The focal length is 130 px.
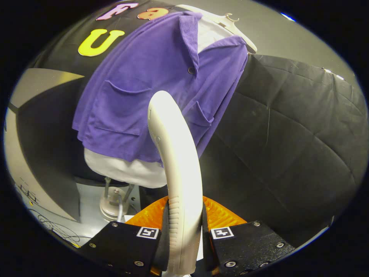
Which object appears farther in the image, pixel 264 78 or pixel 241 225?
pixel 264 78

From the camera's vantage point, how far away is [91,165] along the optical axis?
28.5 cm

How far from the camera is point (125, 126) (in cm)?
25.9

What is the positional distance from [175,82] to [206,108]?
0.122 m

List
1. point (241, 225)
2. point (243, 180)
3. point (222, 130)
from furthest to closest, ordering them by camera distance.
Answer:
point (222, 130)
point (243, 180)
point (241, 225)

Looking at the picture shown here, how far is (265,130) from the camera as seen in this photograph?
559mm

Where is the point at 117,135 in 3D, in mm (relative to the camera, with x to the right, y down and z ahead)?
(-154, -9, 261)

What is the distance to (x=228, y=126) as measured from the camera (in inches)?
30.05

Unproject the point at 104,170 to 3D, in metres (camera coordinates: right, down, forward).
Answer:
(-0.228, 0.104, 0.298)

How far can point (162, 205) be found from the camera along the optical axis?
0.350 ft

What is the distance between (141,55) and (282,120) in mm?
662

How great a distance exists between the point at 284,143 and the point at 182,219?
0.606 meters

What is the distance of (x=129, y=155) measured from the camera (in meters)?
0.284

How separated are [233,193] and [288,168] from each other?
0.335m

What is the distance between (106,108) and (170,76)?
0.164 m

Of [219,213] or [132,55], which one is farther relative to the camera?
[132,55]

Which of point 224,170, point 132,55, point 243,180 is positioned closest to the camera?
point 132,55

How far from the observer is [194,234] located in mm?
78

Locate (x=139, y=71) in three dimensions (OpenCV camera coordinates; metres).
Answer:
(-0.096, -0.166, 0.220)

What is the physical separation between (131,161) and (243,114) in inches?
26.61

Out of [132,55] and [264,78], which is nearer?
[132,55]

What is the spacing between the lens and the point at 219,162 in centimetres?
73.0

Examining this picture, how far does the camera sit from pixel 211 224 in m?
0.073
